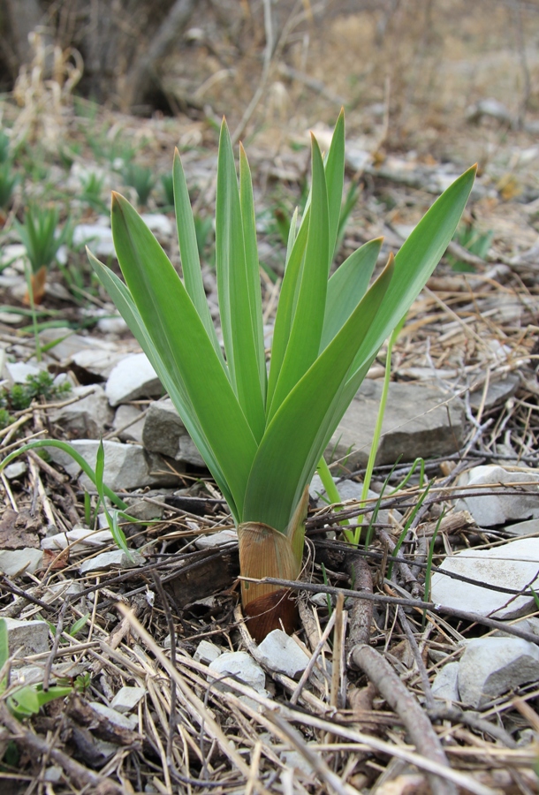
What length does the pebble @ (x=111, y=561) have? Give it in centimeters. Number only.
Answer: 3.5
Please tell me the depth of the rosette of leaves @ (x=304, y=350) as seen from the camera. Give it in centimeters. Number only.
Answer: 36.3
